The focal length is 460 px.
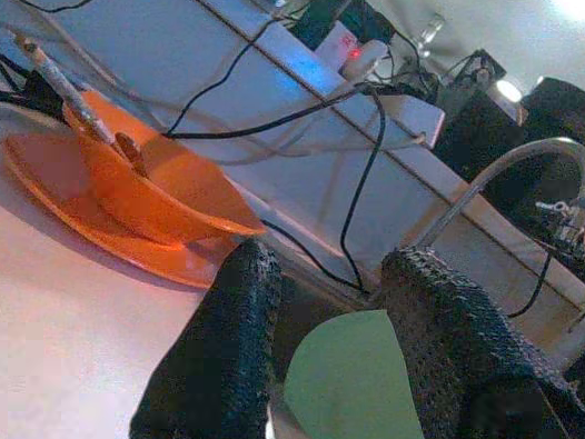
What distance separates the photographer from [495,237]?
65.5cm

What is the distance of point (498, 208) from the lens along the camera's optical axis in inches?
26.46

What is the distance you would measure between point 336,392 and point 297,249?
0.340 m

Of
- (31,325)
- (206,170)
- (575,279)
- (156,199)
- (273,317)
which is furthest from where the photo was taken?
(575,279)

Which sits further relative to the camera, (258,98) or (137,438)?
(258,98)

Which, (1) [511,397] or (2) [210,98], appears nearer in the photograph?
(1) [511,397]

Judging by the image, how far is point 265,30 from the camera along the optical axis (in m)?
0.538

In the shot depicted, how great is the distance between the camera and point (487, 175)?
0.588m

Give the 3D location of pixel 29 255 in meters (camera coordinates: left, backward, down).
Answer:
(0.148, -0.251, 0.020)

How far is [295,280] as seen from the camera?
0.550 meters

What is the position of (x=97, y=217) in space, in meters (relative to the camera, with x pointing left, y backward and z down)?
(0.146, -0.334, -0.001)

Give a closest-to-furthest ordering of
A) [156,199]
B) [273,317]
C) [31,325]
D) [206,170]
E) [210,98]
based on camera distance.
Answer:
[273,317] < [31,325] < [156,199] < [206,170] < [210,98]

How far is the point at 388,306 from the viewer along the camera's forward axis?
10.2 cm

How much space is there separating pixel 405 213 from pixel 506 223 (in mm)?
143

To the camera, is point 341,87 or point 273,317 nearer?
point 273,317

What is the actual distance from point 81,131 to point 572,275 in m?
0.700

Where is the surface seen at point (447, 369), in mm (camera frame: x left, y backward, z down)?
(-23, -67, 23)

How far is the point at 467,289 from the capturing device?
7.6 cm

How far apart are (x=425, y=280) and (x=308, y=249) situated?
0.585 m

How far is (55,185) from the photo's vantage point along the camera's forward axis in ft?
1.064

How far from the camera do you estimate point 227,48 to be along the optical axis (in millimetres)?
551

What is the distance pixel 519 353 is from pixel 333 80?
54.1 cm

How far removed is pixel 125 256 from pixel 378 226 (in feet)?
1.449
